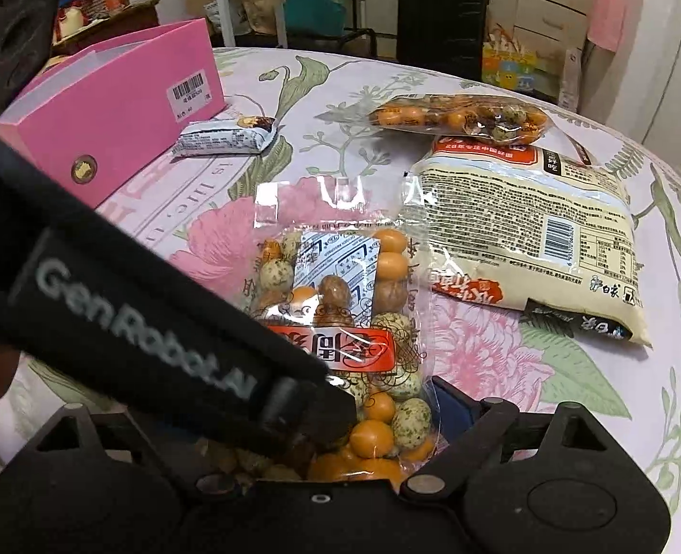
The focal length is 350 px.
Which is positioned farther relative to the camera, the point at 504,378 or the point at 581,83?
the point at 581,83

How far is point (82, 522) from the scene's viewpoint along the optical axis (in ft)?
0.116

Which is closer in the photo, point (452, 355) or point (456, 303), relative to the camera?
point (452, 355)

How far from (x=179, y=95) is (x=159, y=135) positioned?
42 millimetres

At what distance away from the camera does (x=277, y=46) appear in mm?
1215

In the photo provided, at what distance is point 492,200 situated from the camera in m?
0.189

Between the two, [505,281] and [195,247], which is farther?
[195,247]

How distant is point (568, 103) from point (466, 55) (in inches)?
20.68

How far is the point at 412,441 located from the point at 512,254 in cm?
11.4

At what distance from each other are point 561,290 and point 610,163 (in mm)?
225

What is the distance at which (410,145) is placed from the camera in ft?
0.905

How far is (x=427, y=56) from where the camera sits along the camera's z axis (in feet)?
4.338

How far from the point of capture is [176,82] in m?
0.261

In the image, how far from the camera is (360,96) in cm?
33.5

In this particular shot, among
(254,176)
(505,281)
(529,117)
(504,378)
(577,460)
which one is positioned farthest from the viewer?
(254,176)

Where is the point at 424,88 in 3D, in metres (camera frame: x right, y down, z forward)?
(0.096, -0.212, 0.353)

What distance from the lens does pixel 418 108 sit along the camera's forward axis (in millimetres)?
240

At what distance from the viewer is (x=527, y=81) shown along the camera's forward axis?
4.373 feet

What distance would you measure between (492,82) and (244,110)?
1512mm

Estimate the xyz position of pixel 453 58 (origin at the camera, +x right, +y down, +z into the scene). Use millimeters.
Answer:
(502, -957, 1286)

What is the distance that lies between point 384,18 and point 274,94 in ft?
4.896

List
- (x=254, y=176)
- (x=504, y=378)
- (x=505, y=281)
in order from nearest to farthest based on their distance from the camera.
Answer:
(x=504, y=378)
(x=505, y=281)
(x=254, y=176)

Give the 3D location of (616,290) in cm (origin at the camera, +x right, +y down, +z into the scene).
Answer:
(14.4, 0.4, 14.4)
